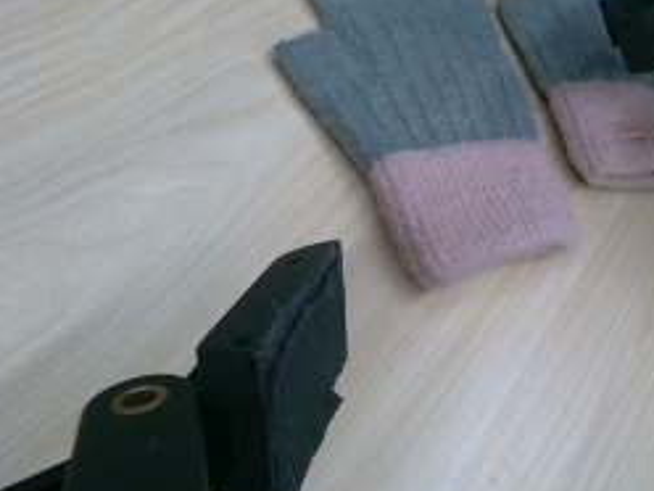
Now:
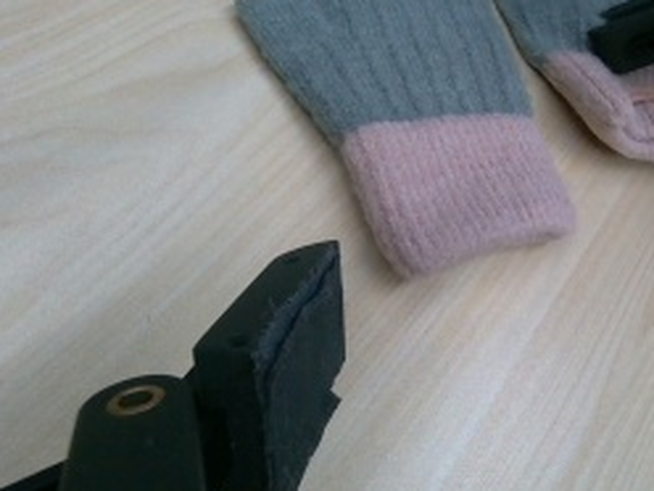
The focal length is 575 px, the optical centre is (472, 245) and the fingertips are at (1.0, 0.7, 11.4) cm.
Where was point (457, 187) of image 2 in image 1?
[471, 206]
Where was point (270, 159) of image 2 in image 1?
[306, 186]
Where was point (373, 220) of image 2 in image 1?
[397, 237]
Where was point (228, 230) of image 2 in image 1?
[272, 249]
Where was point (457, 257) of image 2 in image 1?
[472, 269]
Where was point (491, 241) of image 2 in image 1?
[503, 254]
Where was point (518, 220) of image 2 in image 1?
[526, 235]
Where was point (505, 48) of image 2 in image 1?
[513, 79]
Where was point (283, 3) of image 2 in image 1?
[315, 47]
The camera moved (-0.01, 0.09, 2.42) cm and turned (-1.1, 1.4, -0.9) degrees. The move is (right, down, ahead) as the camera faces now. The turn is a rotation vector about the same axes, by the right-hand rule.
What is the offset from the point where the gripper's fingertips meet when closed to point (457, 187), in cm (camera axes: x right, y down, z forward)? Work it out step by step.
Match in image 1: (471, 206)
Lens distortion: small
Corrected for the turn = (471, 206) rotated by (1.1, -1.4, 0.9) degrees = (458, 195)
Parallax in y = 195 - 187 = 8 px, too small to triangulate
Estimated depth ≈ 19.3 cm
Right of the camera = (x - centre x) · depth / focal length = (457 - 472) · 19.3 / 575 = -0.5 cm
Down from the camera = (y - centre y) · depth / focal length = (187 - 245) · 19.3 / 575 = -1.9 cm
Offset = (right, down, depth) - fingertips = (-0.5, -1.9, 19.3) - (1.0, 0.7, 11.4) = (-1.5, -2.6, 7.9) cm
If I closed now, would that point be between the fingertips? no
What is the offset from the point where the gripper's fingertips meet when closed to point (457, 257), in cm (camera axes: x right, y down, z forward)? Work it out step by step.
Match in image 1: (472, 269)
Lens distortion: small
Corrected for the turn = (472, 269) rotated by (1.1, -1.4, 0.9) degrees = (458, 258)
Parallax in x = 458 - 457 = 1 px, too small to triangulate
Estimated depth ≈ 18.4 cm
Right of the camera = (x - centre x) · depth / focal length = (457 - 472) · 18.4 / 575 = -0.5 cm
Down from the camera = (y - centre y) · depth / focal length = (257 - 245) · 18.4 / 575 = 0.4 cm
Offset = (right, down, depth) - fingertips = (-0.5, 0.4, 18.4) - (1.0, 0.7, 11.4) = (-1.5, -0.3, 7.0) cm
If I closed now, would that point be between the fingertips? no
